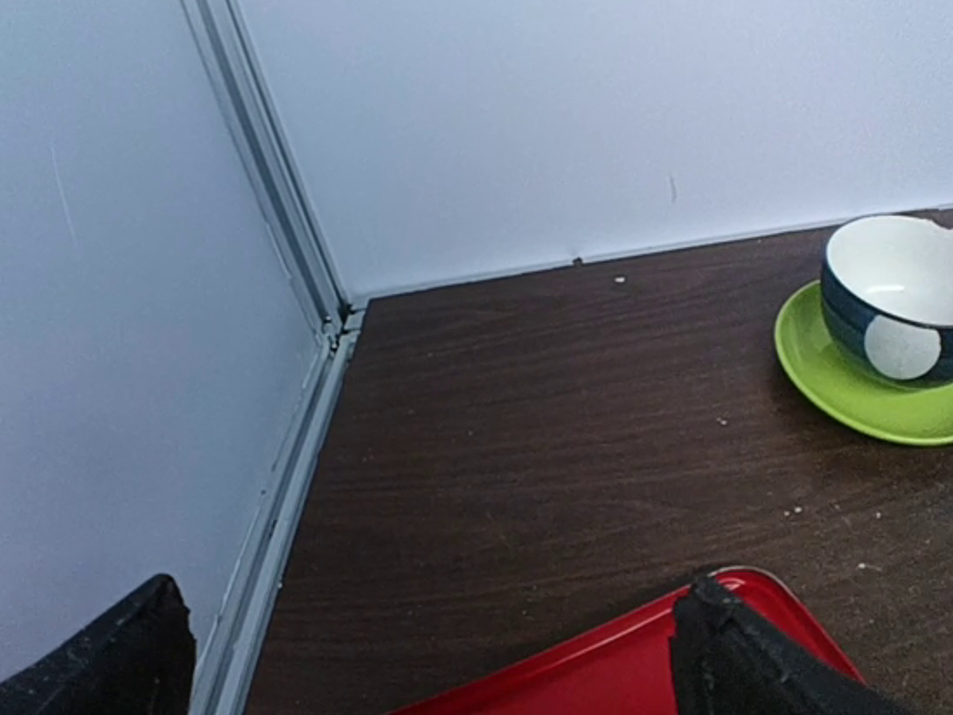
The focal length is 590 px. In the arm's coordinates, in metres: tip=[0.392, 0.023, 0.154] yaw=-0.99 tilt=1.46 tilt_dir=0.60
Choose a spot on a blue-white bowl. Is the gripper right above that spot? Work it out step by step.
Blue-white bowl: pixel (894, 270)
Going straight down, the gripper lands: below the image
Error right in the image ≈ 0.266 m
Error up in the image ≈ 0.200 m
Image right, in the arm's axes = (cos(yaw), sin(yaw)) = (cos(-0.99), sin(-0.99)) = (0.549, -0.836)
Image up, in the arm's axes = (-sin(yaw), cos(yaw)) = (0.836, 0.549)
Move = error right · image right + error up · image up = 0.266 · (0.549, -0.836) + 0.200 · (0.836, 0.549) = (0.313, -0.113) m
Goal = tip + move = (0.392, 0.023) + (0.313, -0.113) = (0.705, -0.090) m
Distance to move = √(0.313² + (-0.113)²) = 0.333 m
Lined up (within 0.02 m)? 0.333 ≥ 0.02, so no
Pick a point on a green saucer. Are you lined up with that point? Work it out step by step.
Green saucer: pixel (915, 418)
Going straight down, the gripper lands: below the image
Error right in the image ≈ 0.228 m
Error up in the image ≈ 0.118 m
Image right, in the arm's axes = (cos(yaw), sin(yaw)) = (cos(-0.99), sin(-0.99)) = (0.549, -0.836)
Image up, in the arm's axes = (-sin(yaw), cos(yaw)) = (0.836, 0.549)
Move = error right · image right + error up · image up = 0.228 · (0.549, -0.836) + 0.118 · (0.836, 0.549) = (0.224, -0.126) m
Goal = tip + move = (0.392, 0.023) + (0.224, -0.126) = (0.616, -0.103) m
Distance to move = √(0.224² + (-0.126)²) = 0.257 m
Lined up (within 0.02 m)? 0.257 ≥ 0.02, so no
